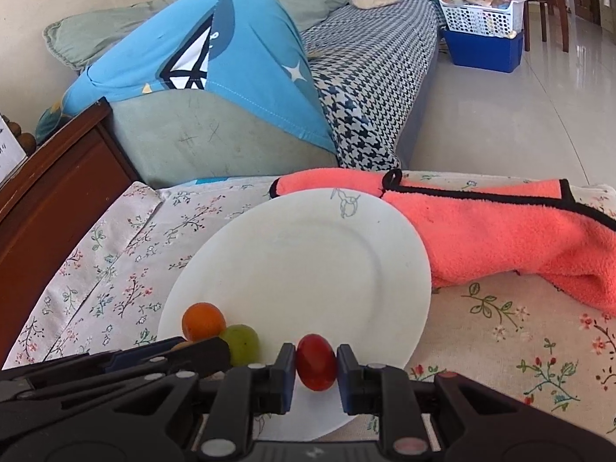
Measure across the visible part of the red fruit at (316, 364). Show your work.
True span ≈ 2.5 cm
Edge pixels: (316, 334), (316, 391)
Apparent span = 391 − 334 = 57 px
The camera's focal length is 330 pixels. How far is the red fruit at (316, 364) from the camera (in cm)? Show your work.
Distance = focal length × true span ÷ apparent span = 330 × 2.5 ÷ 57 = 14.5 cm
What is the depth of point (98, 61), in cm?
32.4
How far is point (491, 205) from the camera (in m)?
0.177
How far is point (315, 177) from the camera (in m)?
0.289
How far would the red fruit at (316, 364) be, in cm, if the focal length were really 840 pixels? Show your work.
Distance = focal length × true span ÷ apparent span = 840 × 2.5 ÷ 57 = 36.8 cm
